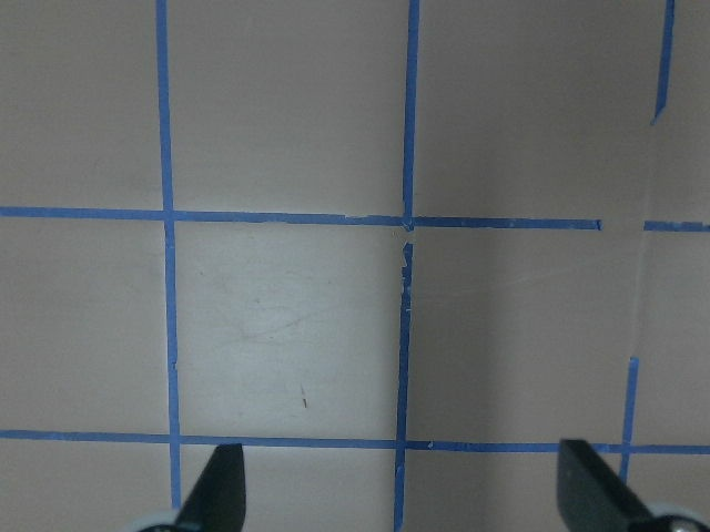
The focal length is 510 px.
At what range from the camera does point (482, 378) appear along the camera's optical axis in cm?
53.6

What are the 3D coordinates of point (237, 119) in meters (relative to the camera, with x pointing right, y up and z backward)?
(-0.116, 0.145, -0.499)

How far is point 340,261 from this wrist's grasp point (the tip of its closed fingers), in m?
0.366

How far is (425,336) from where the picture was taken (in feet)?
1.740

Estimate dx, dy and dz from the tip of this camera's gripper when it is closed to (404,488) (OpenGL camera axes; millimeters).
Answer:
(38, -180, -395)

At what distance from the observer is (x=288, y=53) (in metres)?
0.491

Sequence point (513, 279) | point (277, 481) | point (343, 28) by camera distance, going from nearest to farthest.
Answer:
point (343, 28) → point (513, 279) → point (277, 481)

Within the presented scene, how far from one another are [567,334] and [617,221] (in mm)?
124

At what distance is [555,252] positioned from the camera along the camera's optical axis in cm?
51.7

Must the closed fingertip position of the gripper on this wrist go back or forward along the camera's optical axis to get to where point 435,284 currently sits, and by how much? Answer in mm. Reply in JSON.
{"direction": "forward", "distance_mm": 362}

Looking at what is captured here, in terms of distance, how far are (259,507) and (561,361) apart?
14.13 inches

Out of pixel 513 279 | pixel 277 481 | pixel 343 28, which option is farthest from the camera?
pixel 277 481

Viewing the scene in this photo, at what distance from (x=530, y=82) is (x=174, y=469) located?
21.24 inches

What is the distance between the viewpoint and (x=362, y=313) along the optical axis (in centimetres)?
52.7

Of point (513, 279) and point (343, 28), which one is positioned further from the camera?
point (513, 279)

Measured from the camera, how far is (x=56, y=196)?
1.677 ft

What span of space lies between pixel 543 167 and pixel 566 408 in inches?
9.89

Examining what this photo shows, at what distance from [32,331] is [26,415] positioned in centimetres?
9.3

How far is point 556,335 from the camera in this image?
1.735 ft

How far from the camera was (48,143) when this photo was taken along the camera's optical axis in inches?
19.82

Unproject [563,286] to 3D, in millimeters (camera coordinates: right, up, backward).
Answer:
(208, -19, -521)

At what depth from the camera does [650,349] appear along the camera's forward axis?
530 millimetres

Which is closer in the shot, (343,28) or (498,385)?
(343,28)

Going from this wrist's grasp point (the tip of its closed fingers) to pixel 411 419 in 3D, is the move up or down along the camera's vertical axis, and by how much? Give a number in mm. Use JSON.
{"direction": "down", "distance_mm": 103}

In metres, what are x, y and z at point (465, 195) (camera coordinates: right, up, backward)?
(0.106, 0.072, -0.509)

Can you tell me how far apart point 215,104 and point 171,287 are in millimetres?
188

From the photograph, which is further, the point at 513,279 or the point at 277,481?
the point at 277,481
